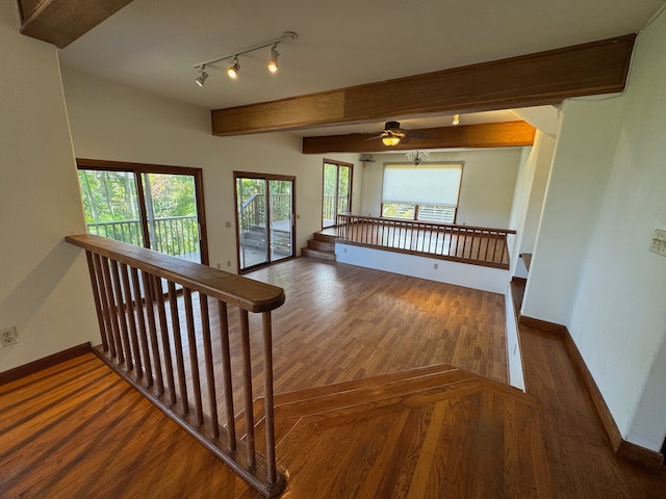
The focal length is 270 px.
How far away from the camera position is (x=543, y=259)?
92.3 inches

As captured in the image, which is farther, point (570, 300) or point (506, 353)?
point (506, 353)

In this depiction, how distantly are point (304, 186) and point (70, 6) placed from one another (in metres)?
5.38

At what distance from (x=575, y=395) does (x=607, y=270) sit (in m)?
0.84

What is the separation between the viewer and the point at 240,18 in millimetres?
1767

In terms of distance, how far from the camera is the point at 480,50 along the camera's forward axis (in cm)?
205

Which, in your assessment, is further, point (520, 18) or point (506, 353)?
point (506, 353)

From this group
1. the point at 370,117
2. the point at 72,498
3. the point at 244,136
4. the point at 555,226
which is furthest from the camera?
the point at 244,136

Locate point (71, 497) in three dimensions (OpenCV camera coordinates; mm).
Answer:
(-1034, 980, 1049)

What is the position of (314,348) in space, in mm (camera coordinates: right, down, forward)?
(-208, 1134, 3029)

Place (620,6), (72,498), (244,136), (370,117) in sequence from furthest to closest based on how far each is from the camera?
(244,136), (370,117), (620,6), (72,498)

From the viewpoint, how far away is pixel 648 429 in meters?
1.27

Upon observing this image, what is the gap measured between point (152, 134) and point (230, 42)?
221 centimetres

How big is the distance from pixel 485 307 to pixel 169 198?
519 centimetres

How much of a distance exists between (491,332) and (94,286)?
420cm

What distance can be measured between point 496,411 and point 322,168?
6.51 m

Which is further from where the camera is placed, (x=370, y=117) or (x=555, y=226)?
(x=370, y=117)

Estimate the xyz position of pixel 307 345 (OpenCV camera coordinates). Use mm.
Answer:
(-296, 1118, 3084)

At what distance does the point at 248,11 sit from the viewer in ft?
5.57

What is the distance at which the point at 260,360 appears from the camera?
9.30 ft

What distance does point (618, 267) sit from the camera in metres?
1.60

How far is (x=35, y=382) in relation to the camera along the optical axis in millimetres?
1608

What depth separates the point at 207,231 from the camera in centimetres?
449
